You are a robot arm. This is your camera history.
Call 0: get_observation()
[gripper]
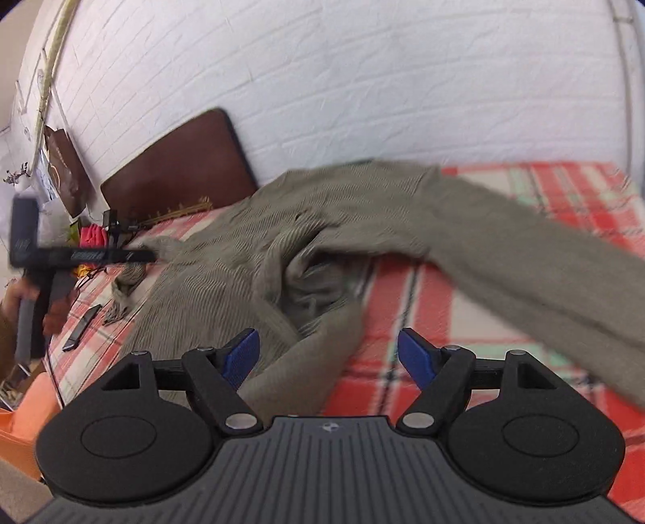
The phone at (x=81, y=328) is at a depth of 19.6 inches.
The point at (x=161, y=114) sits 25.8 inches from the camera.
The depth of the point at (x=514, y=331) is 7.8 inches.
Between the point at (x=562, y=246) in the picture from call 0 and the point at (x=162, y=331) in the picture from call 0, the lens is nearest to the point at (x=562, y=246) in the picture from call 0.
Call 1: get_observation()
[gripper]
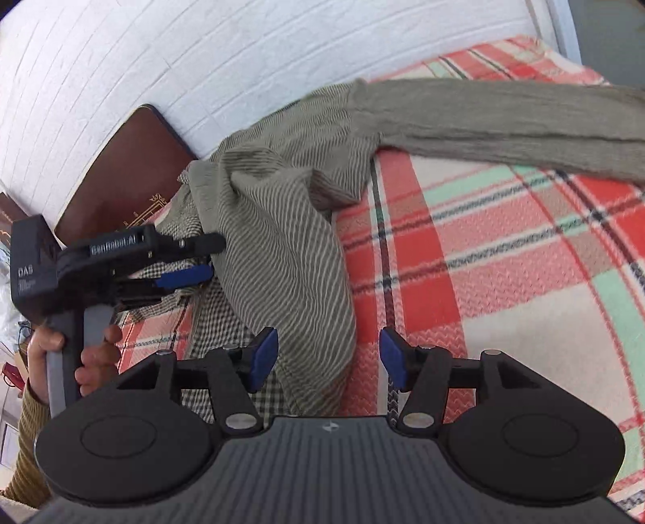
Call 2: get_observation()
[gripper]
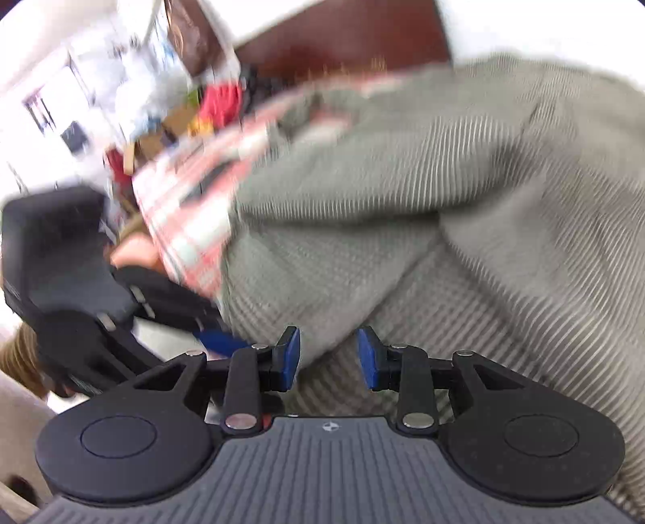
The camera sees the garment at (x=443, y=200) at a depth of 7.4 inches.
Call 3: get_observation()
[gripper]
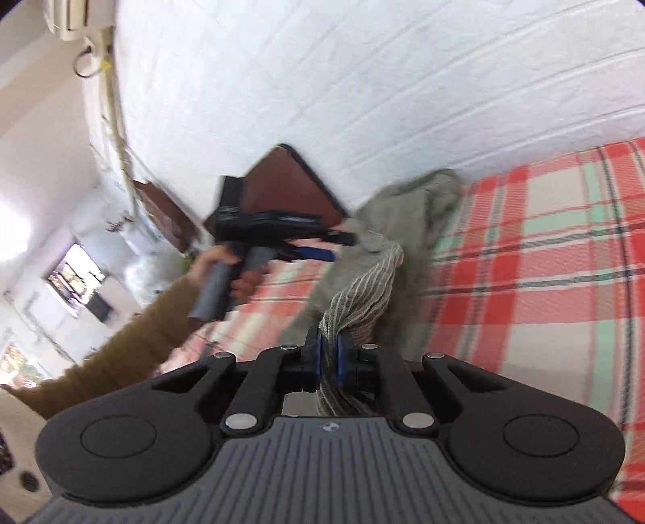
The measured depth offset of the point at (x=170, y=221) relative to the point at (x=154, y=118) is 15.9 inches.
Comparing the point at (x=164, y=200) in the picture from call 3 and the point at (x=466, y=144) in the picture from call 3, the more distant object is the point at (x=164, y=200) in the picture from call 3.
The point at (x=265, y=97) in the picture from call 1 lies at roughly 21.0 inches from the camera.
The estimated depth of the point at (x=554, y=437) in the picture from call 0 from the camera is 1.6 inches.
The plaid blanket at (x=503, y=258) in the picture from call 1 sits 6.3 inches from the camera.
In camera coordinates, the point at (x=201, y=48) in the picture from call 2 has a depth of 34.6 inches.
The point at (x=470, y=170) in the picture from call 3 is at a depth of 18.7 inches.
